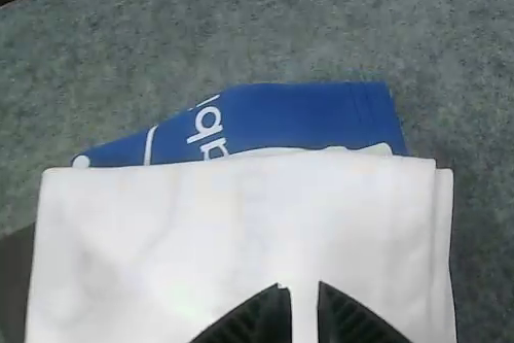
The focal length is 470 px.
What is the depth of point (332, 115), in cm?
20.1
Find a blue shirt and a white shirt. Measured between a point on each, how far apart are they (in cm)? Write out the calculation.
Blue shirt: at (274, 116), depth ≈ 20.2 cm
White shirt: at (204, 230), depth ≈ 19.0 cm
Gap in the image plane ≈ 5.6 cm
Depth gap = 20.2 − 19.0 = 1.2 cm
Distance = √(gap in the image plane² + depth gap²) = √(5.6² + 1.2²) = 5.7 cm
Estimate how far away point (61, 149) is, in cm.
28.7
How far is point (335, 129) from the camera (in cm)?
19.9
